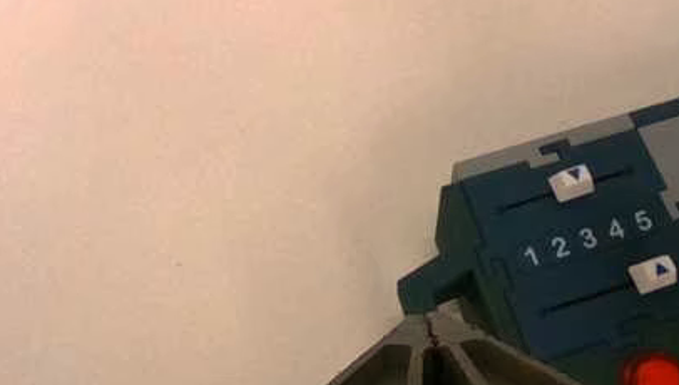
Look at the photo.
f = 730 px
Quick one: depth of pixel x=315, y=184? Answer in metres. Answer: About 0.469 m.
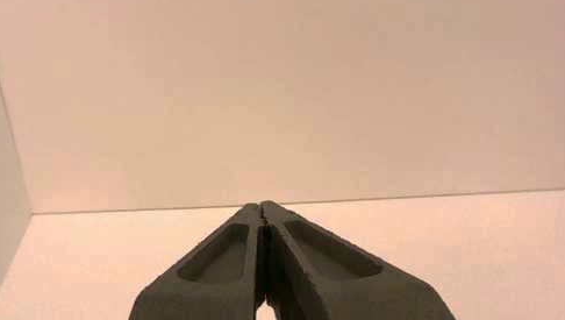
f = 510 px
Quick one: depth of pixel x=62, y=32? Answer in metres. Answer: About 0.566 m.
